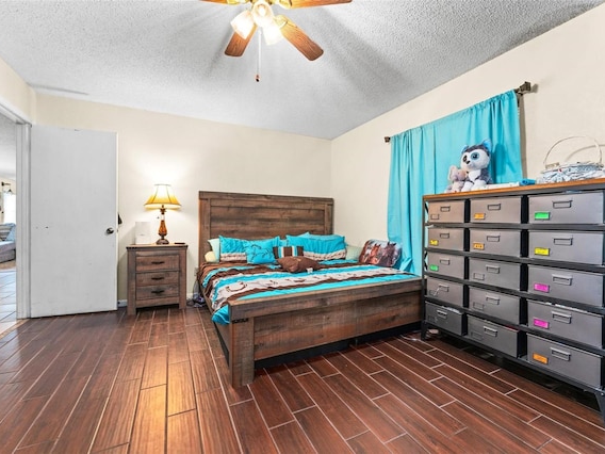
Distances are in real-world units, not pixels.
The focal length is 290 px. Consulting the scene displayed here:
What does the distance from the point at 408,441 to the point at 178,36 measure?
119 inches

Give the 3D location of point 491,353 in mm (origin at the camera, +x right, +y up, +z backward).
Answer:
(1417, -945, -2099)

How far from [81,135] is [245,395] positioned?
3311 mm

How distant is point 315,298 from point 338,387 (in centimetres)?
61

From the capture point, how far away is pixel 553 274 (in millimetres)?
1694

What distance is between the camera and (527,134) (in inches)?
88.8

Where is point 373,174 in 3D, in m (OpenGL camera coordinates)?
(0.98, 0.72, -3.92)

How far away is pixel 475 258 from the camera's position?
216cm

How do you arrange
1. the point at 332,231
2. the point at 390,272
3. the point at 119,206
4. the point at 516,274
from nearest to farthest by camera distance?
the point at 516,274
the point at 390,272
the point at 119,206
the point at 332,231

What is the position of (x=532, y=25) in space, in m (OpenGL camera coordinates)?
(1.67, 1.47, -2.03)

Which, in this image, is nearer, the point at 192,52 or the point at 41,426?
the point at 41,426

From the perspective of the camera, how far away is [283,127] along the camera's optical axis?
428cm

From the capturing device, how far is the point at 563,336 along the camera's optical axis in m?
1.64

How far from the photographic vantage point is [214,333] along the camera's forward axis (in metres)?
2.79

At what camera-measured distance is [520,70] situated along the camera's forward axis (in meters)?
2.27

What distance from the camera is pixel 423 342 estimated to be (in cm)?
251

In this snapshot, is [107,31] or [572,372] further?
[107,31]

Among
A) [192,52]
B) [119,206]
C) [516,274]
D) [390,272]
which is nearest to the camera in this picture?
[516,274]

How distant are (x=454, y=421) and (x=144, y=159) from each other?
4094 mm

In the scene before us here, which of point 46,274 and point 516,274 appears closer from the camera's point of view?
point 516,274

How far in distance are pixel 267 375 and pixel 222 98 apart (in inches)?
114

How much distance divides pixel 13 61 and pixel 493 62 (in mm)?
4259

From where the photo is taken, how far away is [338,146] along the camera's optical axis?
15.4 feet
